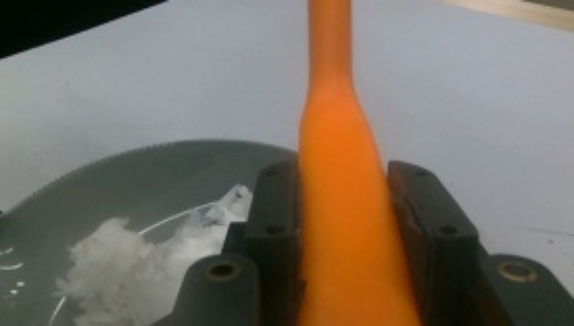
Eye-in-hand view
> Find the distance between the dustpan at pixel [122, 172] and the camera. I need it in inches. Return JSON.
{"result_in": 8.5}
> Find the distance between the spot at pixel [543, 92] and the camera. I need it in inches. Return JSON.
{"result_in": 11.6}
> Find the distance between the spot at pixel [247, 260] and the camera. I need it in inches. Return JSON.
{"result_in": 2.9}
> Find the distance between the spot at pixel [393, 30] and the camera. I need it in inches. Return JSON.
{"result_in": 15.4}
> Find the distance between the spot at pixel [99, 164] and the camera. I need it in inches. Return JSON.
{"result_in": 8.5}
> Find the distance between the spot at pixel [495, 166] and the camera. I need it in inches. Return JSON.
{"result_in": 9.7}
